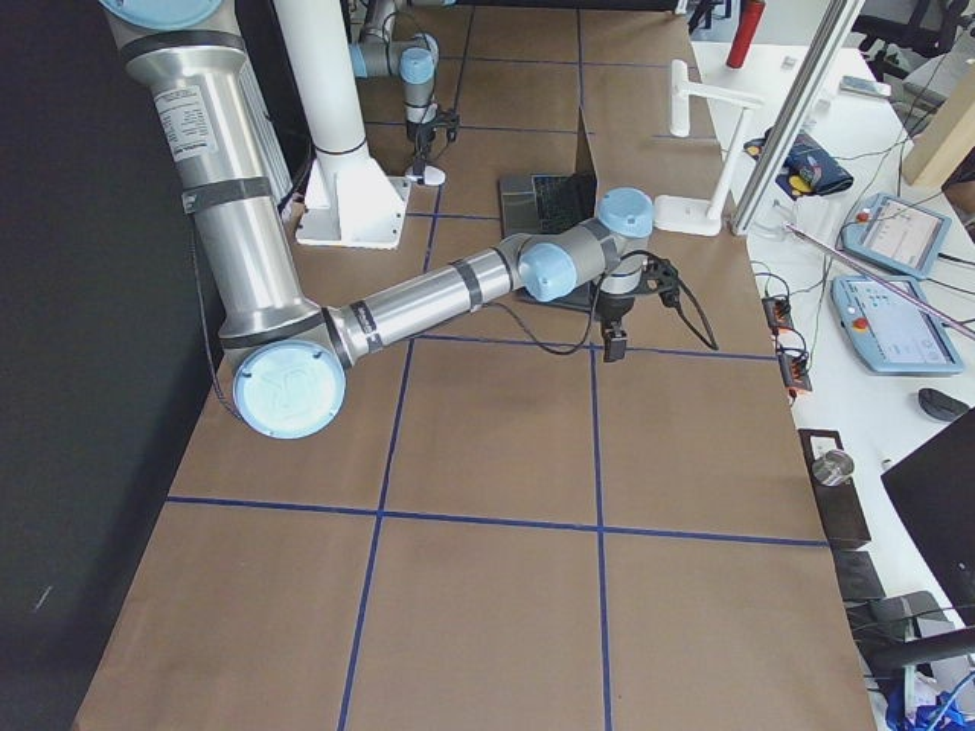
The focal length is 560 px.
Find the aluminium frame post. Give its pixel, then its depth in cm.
(826, 52), 105.4 cm
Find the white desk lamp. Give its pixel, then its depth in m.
(674, 215), 1.450 m
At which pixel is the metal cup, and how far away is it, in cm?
(835, 466), 108.8 cm
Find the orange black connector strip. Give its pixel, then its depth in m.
(795, 367), 1.284 m
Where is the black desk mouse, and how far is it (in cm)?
(934, 402), 124.8 cm
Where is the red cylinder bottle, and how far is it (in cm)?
(748, 23), 200.6 cm
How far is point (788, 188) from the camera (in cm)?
171.1
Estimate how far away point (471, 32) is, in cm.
205.5
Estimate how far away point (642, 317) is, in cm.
128.7
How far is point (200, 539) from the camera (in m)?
0.998
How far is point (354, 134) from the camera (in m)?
1.254
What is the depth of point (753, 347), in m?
1.234
